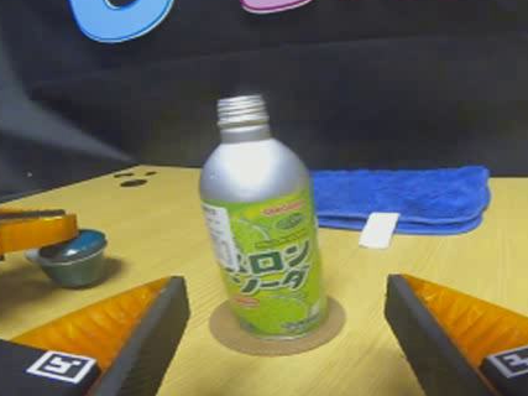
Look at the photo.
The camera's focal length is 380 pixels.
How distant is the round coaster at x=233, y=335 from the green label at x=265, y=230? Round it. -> It's about 11cm.
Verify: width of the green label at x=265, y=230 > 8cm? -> No.
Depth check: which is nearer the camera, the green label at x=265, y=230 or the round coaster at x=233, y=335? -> That would be the green label.
